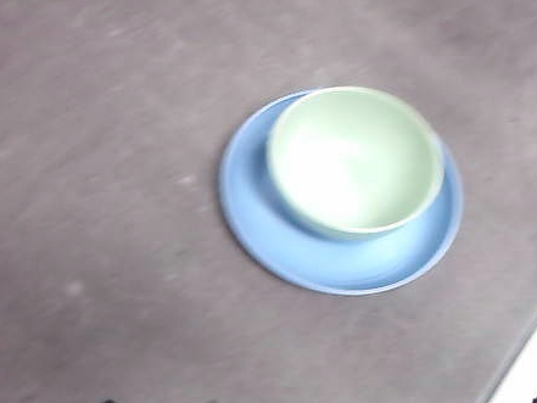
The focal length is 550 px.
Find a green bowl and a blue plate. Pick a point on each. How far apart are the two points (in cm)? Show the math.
Green bowl: pixel (356, 158), depth ≈ 49.4 cm
Blue plate: pixel (336, 267), depth ≈ 45.1 cm
Offset in the image plane ≈ 10.0 cm
Depth offset = 49.4 - 45.1 = 4.3 cm
Distance = √(offset in the image plane² + depth offset²) = √(10.0² + 4.3²) = 10.9 cm
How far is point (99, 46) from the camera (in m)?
0.512
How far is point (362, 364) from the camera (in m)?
0.425
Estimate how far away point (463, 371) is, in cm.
43.5
